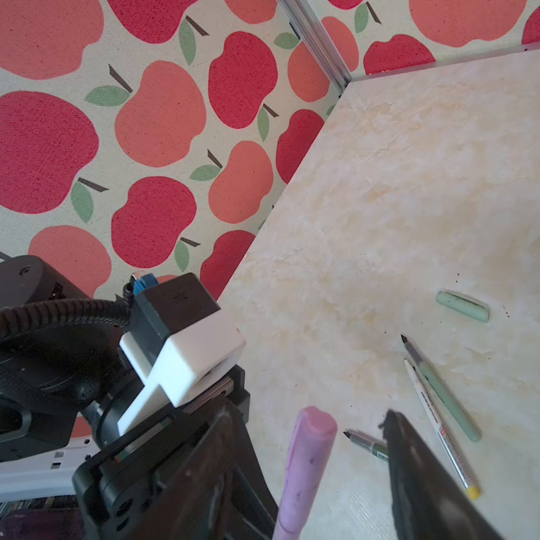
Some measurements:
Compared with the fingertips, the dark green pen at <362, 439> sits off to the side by 6.5 centimetres to the right.
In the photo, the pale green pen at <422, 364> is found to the right of the gripper.
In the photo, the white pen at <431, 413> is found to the right of the gripper.
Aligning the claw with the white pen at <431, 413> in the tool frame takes 13.0 centimetres to the right and 18.9 centimetres down.
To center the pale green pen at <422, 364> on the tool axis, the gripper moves 13.1 centimetres to the right and 16.6 centimetres down.
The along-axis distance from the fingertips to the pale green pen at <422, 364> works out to 18.8 centimetres.
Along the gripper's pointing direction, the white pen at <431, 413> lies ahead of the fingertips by 14.8 centimetres.
